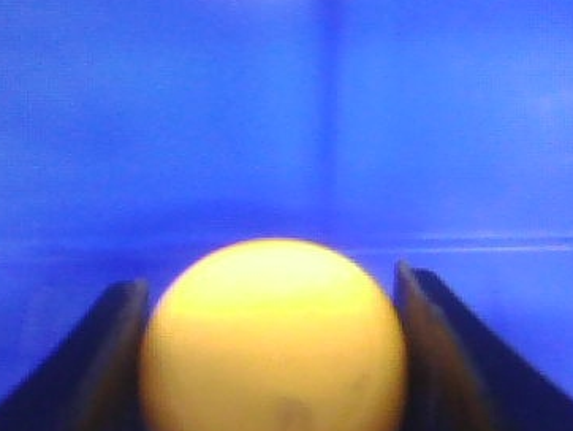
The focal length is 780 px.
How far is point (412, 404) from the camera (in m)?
0.103
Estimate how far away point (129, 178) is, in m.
0.161
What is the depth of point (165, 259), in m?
0.192
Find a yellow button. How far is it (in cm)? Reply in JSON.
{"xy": [273, 347], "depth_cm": 10.5}
